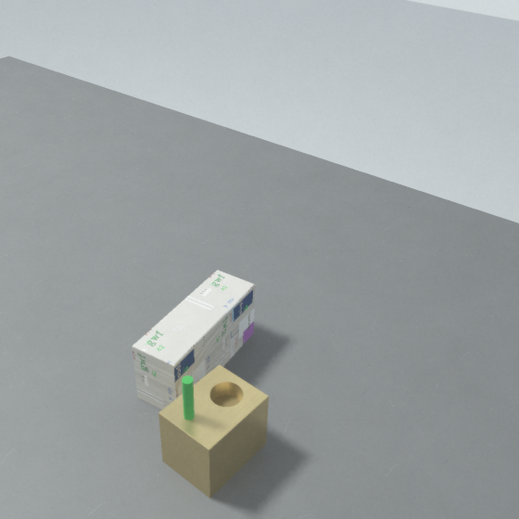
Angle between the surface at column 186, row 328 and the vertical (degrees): 90
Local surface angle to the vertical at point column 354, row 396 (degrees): 90
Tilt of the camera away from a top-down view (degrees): 55
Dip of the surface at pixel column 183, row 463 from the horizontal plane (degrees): 90
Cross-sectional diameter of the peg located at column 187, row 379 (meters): 0.01
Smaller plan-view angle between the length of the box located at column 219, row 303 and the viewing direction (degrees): 29
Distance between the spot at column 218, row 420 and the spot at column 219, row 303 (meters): 0.15
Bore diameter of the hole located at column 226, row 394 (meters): 0.03
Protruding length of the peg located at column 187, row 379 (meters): 0.04
